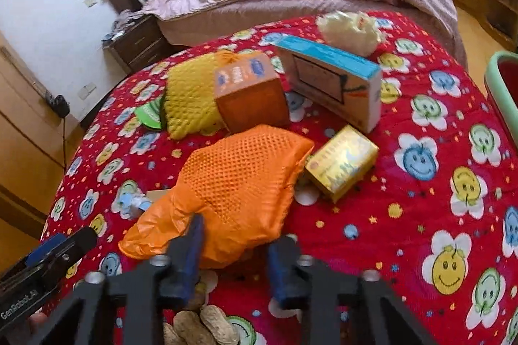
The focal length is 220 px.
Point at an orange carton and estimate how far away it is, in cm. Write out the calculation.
Position in the image: (251, 96)
Edge pixels: (216, 103), (281, 85)
Apparent size = √((281 − 216)² + (103 − 85)²) = 67 px
True size ≈ 4.7 cm
Depth = focal length × true size ÷ apparent size = 220 × 4.7 ÷ 67 = 15.4 cm
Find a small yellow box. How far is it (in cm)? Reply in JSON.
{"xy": [340, 161], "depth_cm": 11.7}
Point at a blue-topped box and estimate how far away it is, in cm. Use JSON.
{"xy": [331, 85], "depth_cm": 13.7}
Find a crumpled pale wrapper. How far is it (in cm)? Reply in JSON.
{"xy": [349, 27], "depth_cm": 16.0}
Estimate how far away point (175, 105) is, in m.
0.206
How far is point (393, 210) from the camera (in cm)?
10.2
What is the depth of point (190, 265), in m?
0.080
